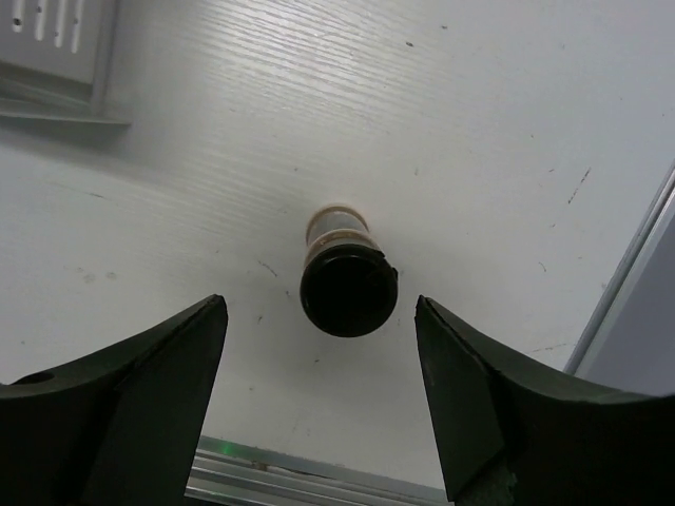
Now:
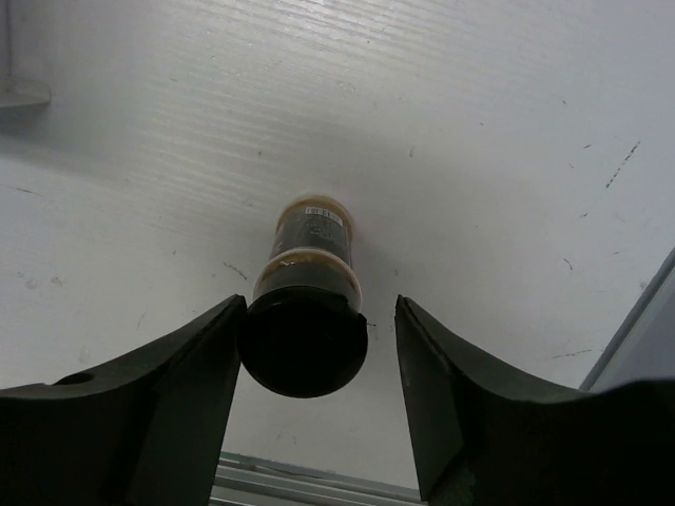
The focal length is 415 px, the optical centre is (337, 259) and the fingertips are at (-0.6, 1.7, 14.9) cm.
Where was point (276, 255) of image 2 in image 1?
[318, 237]
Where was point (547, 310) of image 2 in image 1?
[527, 307]
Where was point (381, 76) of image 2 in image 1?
[393, 112]
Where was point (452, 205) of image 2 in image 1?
[448, 215]
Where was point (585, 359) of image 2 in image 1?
[562, 353]
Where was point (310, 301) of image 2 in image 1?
[356, 255]
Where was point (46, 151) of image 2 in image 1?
[123, 163]
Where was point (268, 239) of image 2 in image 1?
[298, 240]
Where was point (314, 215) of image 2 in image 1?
[342, 215]
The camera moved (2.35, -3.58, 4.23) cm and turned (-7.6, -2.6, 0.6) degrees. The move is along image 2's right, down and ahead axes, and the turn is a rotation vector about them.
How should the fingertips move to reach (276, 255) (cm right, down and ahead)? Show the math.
Same point in image 1: (318, 237)
Lens distortion: small
With the camera's turn undone = (318, 237) rotated by (7.6, 2.6, -0.6) degrees = (336, 181)
Shift in y = 181 − 255 = -74 px
Pixels from centre = 181 − 259 = -78 px
Depth = (focal length × move down − pixels from centre × move ahead) / shift = (415 × (-3.58) − (-78) × 4.23) / (-74) = (-1485.7 − (-329.94)) / (-74) = -1155.76 / (-74) = 15.6 cm
Right of the camera = (x − centre x) × depth / focal length = (276 − 337) × 15.6 / 415 = -2.3 cm
Down from the camera = (y − centre y) × depth / focal length = (255 − 259) × 15.6 / 415 = -0.2 cm
From the fingertips = (right, down, depth) − fingertips = (-2.3, -0.2, 15.6) − (-0.6, 1.7, 14.9) = (-1.7, -1.9, 0.7) cm
Between the fingers? no
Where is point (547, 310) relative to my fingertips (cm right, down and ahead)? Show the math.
Same point in image 1: (527, 307)
Lens distortion: small
With the camera's turn undone = (527, 307) rotated by (7.6, 2.6, -0.6) degrees = (549, 250)
Shift in y = 250 − 310 = -60 px
Pixels from centre = 250 − 259 = -9 px
Depth = (focal length × move down − pixels from centre × move ahead) / shift = (415 × (-3.58) − (-9) × 4.23) / (-60) = (-1485.7 − (-38.07)) / (-60) = -1447.63 / (-60) = 24.1 cm
Right of the camera ≈ 12.3 cm
Down from the camera ≈ 3.0 cm
From the fingertips = (right, down, depth) − fingertips = (12.3, 3.0, 24.1) − (-0.6, 1.7, 14.9) = (12.9, 1.3, 9.2) cm
Between the fingers? no
